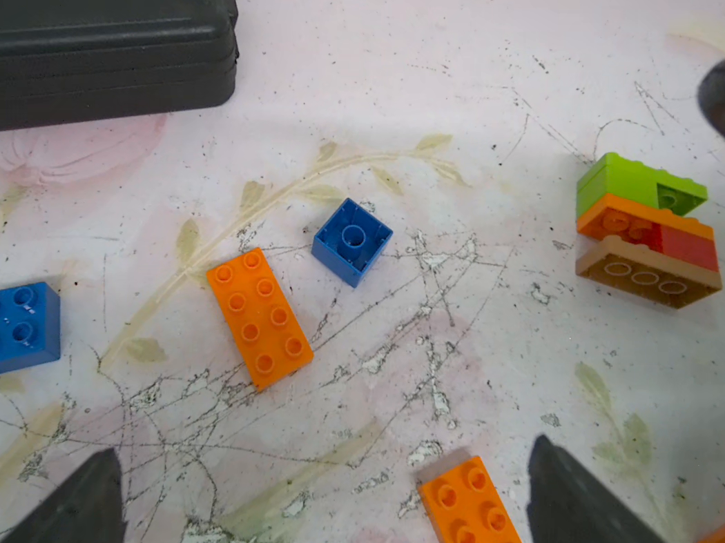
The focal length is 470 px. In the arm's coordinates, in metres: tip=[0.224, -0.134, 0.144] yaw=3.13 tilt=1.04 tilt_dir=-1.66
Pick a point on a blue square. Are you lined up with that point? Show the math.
Blue square: pixel (12, 327)
Where the gripper would land if lowered vertically: (287, 504)
Offset right in the image ≈ -0.126 m
Offset up in the image ≈ 0.063 m
Image right, in the arm's axes = (cos(yaw), sin(yaw)) = (cos(3.13), sin(3.13)) = (-1.000, 0.012)
Image up, in the arm's axes = (-sin(yaw), cos(yaw)) = (-0.012, -1.000)
Move = offset right * image right + offset up * image up = -0.126 * (-1.000, 0.012) + 0.063 * (-0.012, -1.000) = (0.125, -0.065) m
Goal = tip + move = (0.224, -0.134) + (0.125, -0.065) = (0.349, -0.199) m
Length of the move = sqrt(0.125^2 + (-0.065)^2) = 0.141 m
Lined up (within 0.02 m)? 0.141 >= 0.02, so no
